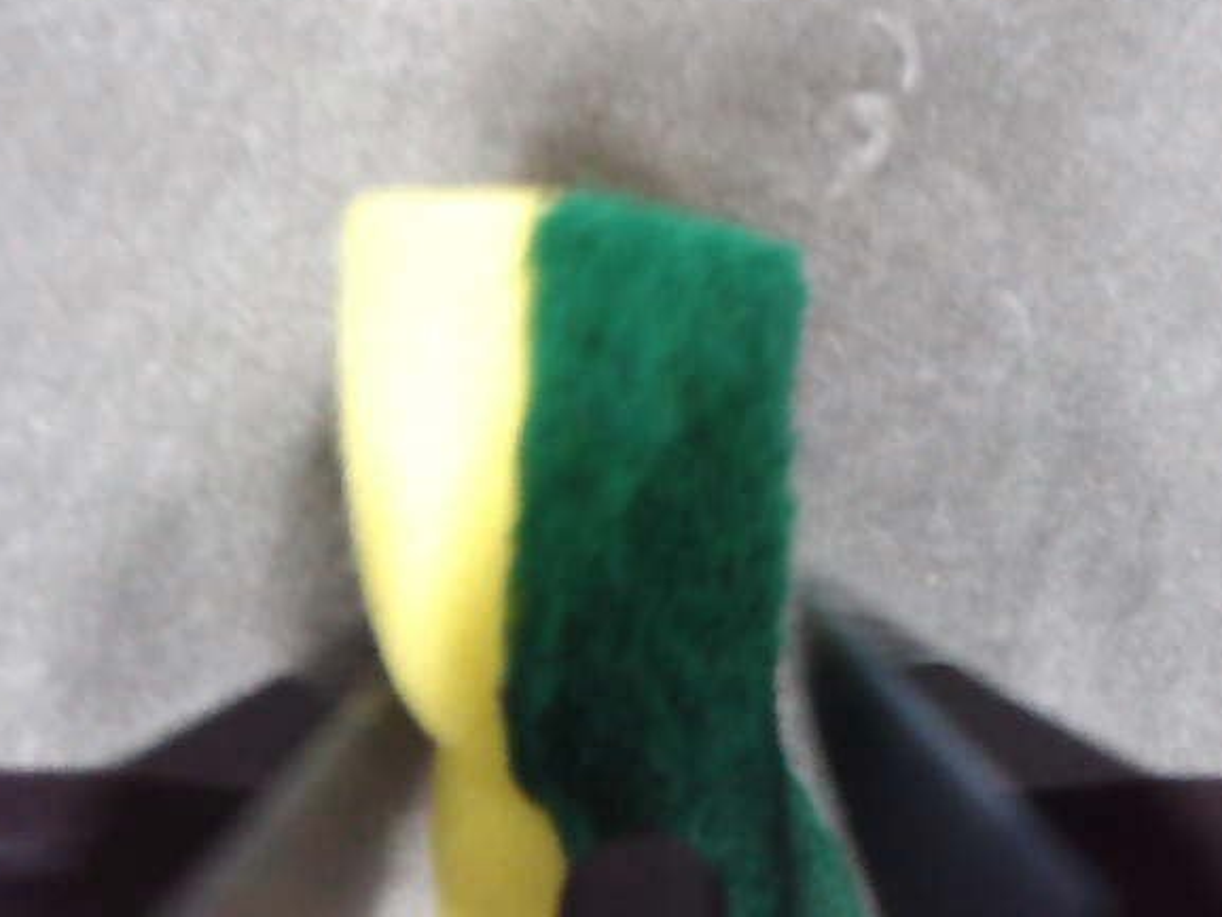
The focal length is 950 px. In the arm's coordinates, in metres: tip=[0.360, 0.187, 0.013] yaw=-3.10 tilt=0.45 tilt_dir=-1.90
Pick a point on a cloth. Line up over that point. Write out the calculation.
Cloth: at (566, 534)
Going straight down, the gripper lands at: (625, 590)
Offset right in the image: about -0.013 m
Offset up in the image: about 0.012 m
Image right, in the arm's axes = (cos(yaw), sin(yaw)) = (cos(-3.10), sin(-3.10)) = (-0.999, -0.042)
Image up, in the arm's axes = (-sin(yaw), cos(yaw)) = (0.042, -0.999)
Move = offset right * image right + offset up * image up = -0.013 * (-0.999, -0.042) + 0.012 * (0.042, -0.999) = (0.013, -0.011) m
Target = tip + move = (0.360, 0.187) + (0.013, -0.011) = (0.373, 0.176) m
Length of the move = sqrt(0.013^2 + (-0.011)^2) = 0.017 m
Lined up already (within 0.02 m)? 0.017 < 0.02, so yes
